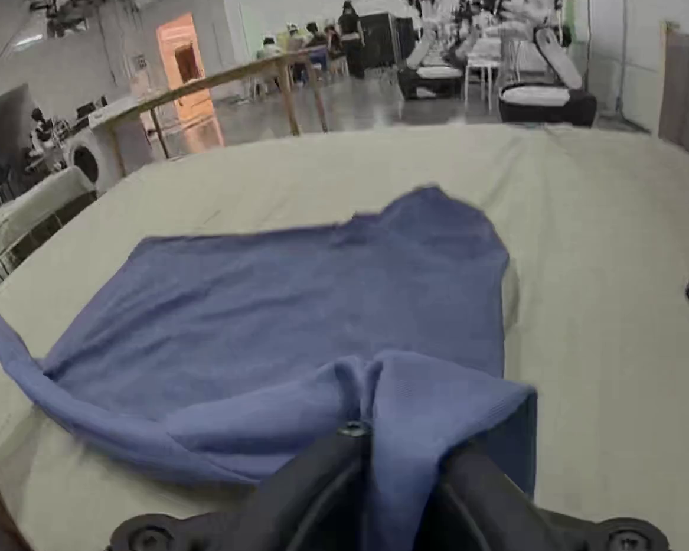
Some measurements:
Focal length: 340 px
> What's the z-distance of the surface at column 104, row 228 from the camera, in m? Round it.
approximately 0.79 m
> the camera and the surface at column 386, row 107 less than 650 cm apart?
yes
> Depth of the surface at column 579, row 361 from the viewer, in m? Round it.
approximately 0.25 m
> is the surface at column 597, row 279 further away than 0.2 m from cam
yes
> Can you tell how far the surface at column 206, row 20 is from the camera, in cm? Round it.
approximately 524 cm
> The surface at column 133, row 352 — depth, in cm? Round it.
approximately 37 cm
